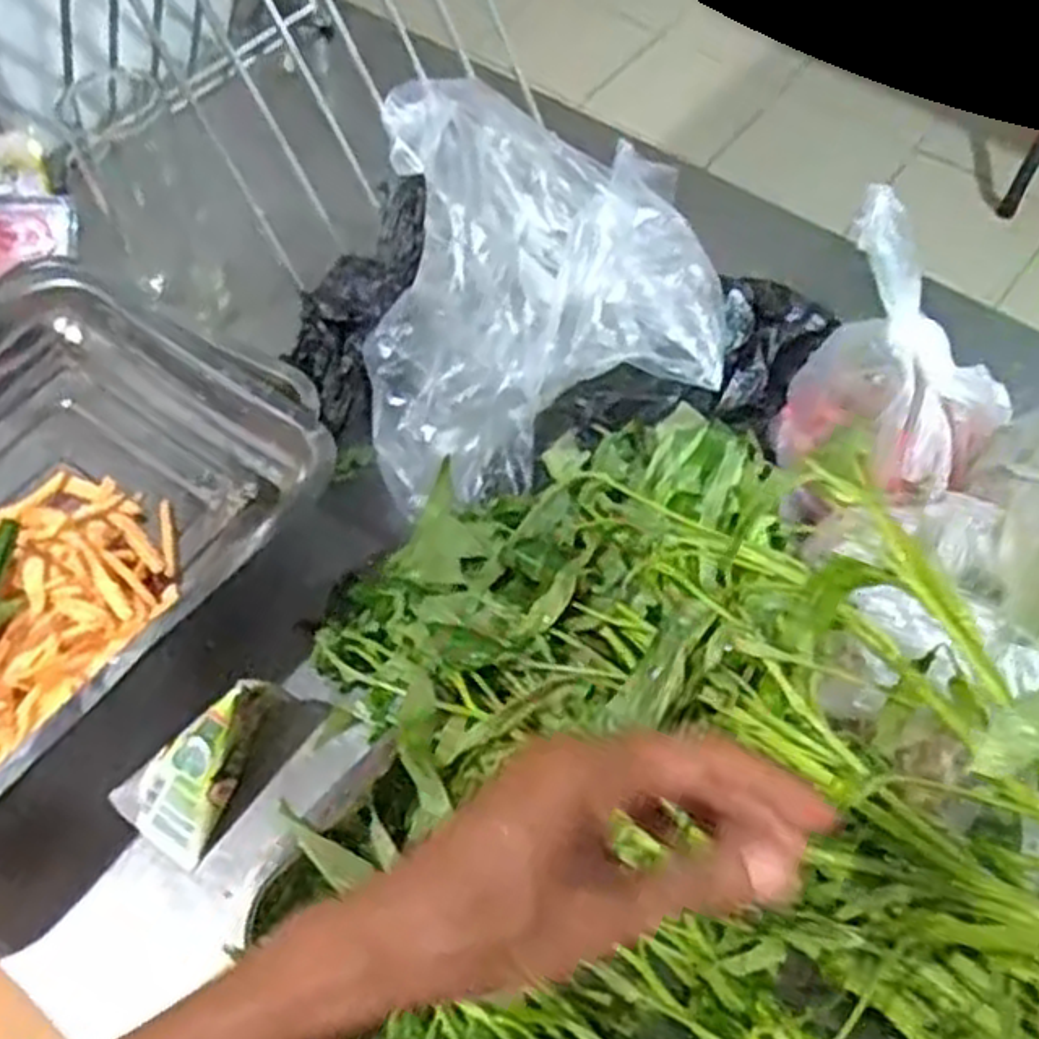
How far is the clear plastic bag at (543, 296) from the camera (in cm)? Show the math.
Edges: (469, 79), (469, 502)
Real size ≈ 26.0 cm
Size in pixels = 502 − 79 = 423 px
Focal length ≈ 1070 px
Depth = focal length × real size ÷ size in pixels = 1070 × 26.0 ÷ 423 = 65.8 cm
